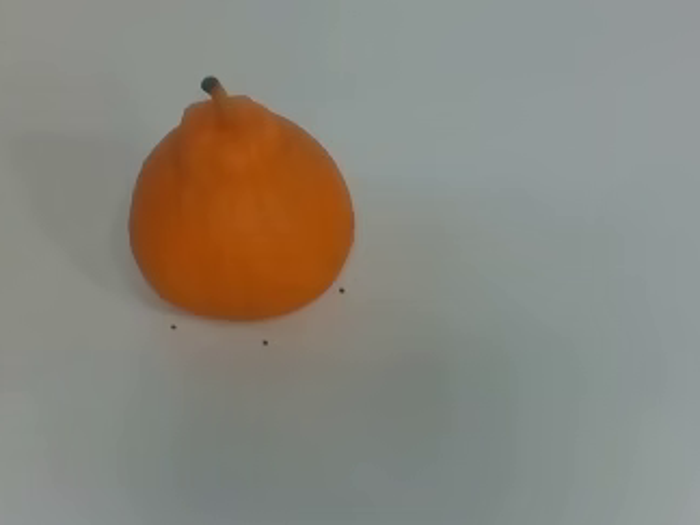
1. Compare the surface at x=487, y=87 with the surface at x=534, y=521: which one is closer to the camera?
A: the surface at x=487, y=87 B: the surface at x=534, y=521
B
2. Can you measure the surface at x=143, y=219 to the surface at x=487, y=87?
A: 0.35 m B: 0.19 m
B
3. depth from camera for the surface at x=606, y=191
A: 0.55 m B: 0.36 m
A
